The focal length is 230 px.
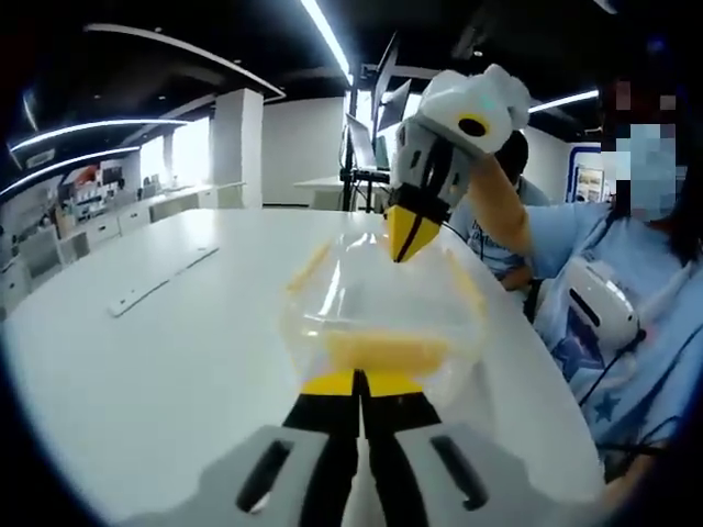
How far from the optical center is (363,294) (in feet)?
0.981

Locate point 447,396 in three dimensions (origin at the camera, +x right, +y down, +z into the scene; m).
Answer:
(0.075, 0.111, 0.158)

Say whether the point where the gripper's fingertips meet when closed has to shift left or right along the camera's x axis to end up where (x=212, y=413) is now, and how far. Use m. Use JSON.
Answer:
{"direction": "left", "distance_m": 0.111}

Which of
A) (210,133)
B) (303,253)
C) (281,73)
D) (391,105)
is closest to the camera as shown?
(303,253)

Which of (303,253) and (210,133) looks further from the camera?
(210,133)

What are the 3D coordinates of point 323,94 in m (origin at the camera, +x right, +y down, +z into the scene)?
(-0.731, -3.655, 4.037)

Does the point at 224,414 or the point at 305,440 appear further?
the point at 224,414

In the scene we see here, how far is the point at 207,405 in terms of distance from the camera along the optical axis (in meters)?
0.131

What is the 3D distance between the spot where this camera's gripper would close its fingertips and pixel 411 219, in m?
0.125

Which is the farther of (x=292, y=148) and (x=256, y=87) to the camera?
(x=292, y=148)

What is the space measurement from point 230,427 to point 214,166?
501.0 centimetres

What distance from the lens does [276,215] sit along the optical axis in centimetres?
76.2

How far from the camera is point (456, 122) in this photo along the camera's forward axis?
150 mm

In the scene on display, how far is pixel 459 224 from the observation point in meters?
0.978

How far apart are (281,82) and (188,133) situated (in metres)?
2.684

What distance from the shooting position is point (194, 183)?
14.003 feet

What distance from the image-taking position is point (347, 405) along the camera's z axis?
0.076m

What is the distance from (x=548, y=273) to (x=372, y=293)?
0.364 metres

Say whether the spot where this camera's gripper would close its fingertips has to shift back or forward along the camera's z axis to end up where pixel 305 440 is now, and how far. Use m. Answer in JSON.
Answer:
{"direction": "back", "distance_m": 0.073}

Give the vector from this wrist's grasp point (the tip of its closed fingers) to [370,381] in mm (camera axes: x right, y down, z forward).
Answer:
(9, 3, -29)

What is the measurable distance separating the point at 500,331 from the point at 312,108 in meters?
5.387

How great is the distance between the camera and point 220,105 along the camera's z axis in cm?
324.0

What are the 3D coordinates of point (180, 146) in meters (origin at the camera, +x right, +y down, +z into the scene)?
(-4.407, -2.908, 3.968)

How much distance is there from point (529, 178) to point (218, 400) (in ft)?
19.632

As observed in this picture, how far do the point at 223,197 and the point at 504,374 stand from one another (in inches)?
183.09

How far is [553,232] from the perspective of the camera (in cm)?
30.8

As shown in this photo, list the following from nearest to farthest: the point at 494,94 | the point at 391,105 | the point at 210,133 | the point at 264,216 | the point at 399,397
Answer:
the point at 399,397 → the point at 494,94 → the point at 264,216 → the point at 391,105 → the point at 210,133
